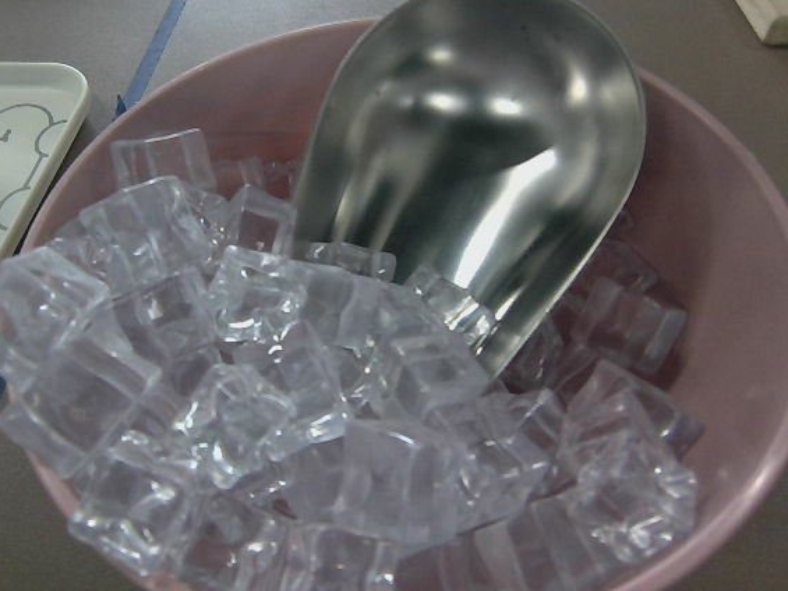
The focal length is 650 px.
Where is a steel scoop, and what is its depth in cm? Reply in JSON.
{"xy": [476, 145], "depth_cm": 20.9}
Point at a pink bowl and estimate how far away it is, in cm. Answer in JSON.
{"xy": [709, 211], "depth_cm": 19.7}
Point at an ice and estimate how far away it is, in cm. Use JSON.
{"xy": [39, 298], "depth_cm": 16.2}
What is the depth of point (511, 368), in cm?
19.4
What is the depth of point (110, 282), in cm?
17.9
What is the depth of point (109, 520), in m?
0.15
